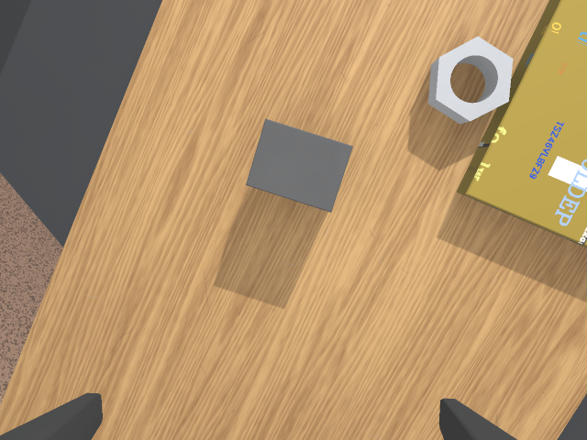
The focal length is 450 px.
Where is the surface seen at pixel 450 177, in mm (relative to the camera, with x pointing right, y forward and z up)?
(94, 271, 26)

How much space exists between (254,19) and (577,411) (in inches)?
12.34

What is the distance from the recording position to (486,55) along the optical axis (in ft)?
0.79

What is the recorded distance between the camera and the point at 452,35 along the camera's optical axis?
26.1 cm

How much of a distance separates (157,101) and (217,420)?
21.3 centimetres

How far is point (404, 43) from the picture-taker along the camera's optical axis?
0.26 meters

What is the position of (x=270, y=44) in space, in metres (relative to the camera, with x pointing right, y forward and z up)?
(-0.014, 0.270, 0.105)

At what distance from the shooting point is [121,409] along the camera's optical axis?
0.31m

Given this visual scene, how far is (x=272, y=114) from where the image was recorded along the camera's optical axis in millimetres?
275

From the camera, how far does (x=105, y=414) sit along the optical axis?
0.31m

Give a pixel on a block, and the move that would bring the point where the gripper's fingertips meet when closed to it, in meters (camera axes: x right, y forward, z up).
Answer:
(299, 165), offset (0.009, 0.113, 0.077)

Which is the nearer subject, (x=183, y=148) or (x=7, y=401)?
(x=183, y=148)

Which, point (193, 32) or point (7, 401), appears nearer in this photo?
point (193, 32)

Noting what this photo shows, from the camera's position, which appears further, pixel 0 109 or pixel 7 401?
pixel 7 401

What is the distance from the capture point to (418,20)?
261 millimetres

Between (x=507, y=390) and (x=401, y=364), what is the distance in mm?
68

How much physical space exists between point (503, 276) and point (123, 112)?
255 millimetres

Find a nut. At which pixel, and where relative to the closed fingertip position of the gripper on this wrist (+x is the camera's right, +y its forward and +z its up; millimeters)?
(492, 73), offset (116, 133, 130)

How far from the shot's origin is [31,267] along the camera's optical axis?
2.607 ft
